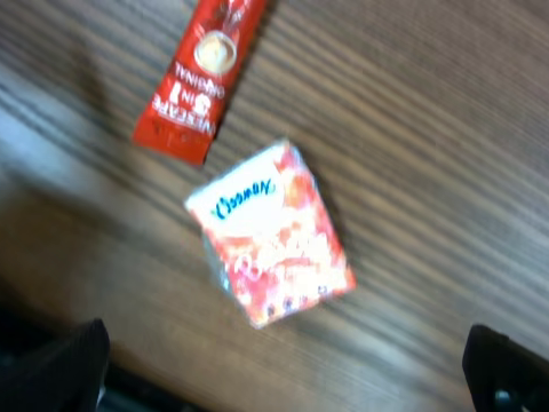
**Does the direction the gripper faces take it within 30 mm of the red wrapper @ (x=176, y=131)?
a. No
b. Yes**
a. No

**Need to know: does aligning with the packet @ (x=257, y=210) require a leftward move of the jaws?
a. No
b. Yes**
b. Yes

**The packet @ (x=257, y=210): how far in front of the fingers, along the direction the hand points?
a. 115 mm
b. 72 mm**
b. 72 mm

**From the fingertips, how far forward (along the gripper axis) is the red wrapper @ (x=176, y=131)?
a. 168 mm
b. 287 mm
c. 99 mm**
c. 99 mm

